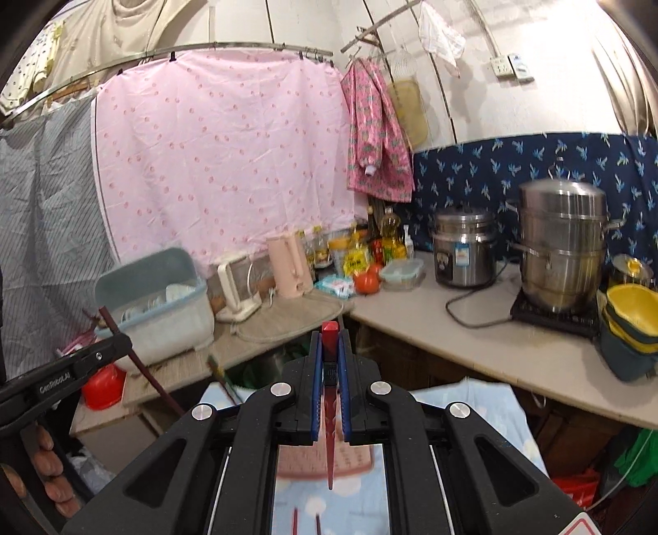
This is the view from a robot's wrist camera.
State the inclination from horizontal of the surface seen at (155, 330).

84 degrees

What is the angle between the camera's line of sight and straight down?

71 degrees

